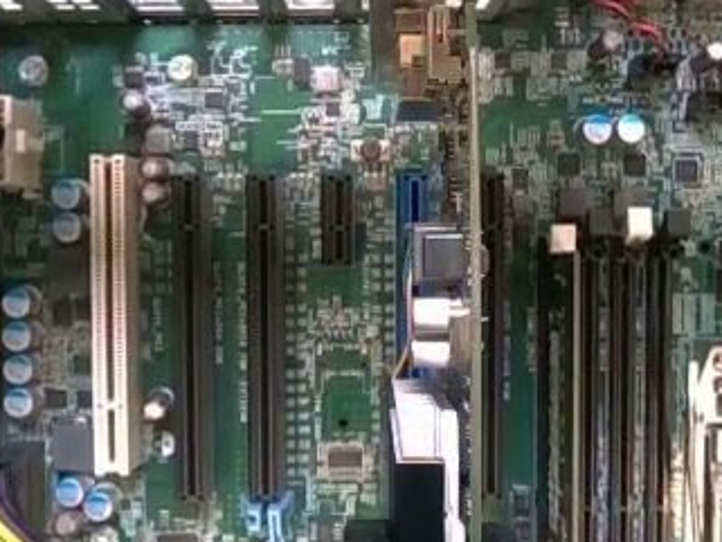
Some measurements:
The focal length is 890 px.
<question>Please report the distance between the lens and the point at (55, 318). (in millimetres) Just the number.</question>
<answer>245</answer>
<question>Quick one: depth of the point at (349, 214) (millimetres)? Just the number.</question>
<answer>245</answer>
<question>Give me the depth of the point at (714, 212). (in millimetres) Just the number.</question>
<answer>248</answer>
<question>Distance of the point at (608, 268) from the lens (millimetres)? Just the number.</question>
<answer>245</answer>
<question>What depth would a depth sensor at the camera report for the point at (208, 246) (millimetres)? Just the number.</question>
<answer>245</answer>
<question>distance from camera to the point at (334, 342) (millimetres)? Just the number.</question>
<answer>248</answer>
